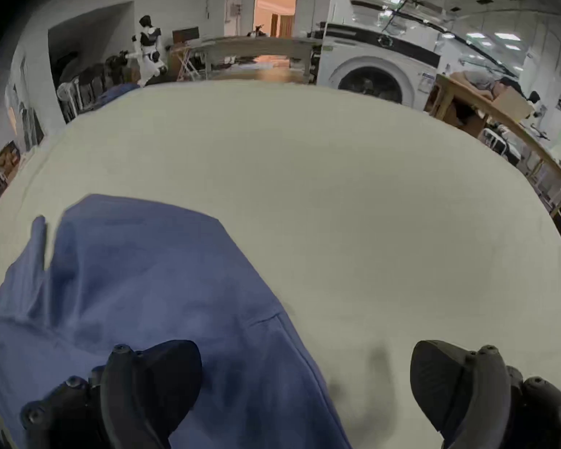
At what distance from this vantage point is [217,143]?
0.912ft

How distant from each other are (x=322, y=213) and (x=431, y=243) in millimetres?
126

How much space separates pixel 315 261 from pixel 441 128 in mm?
601

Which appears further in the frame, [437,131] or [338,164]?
[437,131]

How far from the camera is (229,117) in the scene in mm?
343

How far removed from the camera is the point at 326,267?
0.558ft

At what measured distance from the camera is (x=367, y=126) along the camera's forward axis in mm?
345

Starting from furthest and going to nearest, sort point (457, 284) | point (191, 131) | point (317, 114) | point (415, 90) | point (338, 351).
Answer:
point (415, 90)
point (317, 114)
point (191, 131)
point (457, 284)
point (338, 351)

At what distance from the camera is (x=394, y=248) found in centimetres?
17.9

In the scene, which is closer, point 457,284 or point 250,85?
point 457,284

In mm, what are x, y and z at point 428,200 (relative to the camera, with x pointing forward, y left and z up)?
(216, -185, 34)

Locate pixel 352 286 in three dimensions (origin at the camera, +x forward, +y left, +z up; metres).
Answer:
(0.159, -0.060, -0.052)

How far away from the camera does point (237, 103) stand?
0.40 metres

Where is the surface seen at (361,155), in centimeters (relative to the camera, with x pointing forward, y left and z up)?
(26.6, -11.1, 9.9)

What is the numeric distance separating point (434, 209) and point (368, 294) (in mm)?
150

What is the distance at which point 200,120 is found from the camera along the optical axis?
1.109ft

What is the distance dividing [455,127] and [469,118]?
120.5 centimetres

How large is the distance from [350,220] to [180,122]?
0.35 m

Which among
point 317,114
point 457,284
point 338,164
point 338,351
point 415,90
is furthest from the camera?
point 415,90

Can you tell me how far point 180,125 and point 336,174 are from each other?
29.3 cm

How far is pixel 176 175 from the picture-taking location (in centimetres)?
24.1

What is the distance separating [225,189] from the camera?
0.22m

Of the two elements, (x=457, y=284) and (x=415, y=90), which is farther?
(x=415, y=90)
